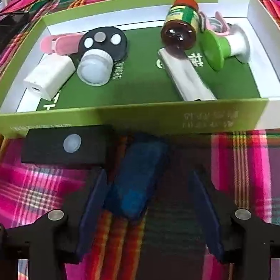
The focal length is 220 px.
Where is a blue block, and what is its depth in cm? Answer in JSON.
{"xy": [135, 184], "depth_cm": 11.7}
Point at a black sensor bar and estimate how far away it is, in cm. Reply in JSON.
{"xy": [66, 147], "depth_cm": 12.8}
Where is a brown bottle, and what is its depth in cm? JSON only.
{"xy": [180, 26], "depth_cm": 16.7}
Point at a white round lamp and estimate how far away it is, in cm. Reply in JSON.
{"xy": [95, 65], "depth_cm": 16.2}
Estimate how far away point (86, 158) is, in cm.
12.3
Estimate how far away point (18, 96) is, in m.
0.183
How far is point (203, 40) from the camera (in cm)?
16.4
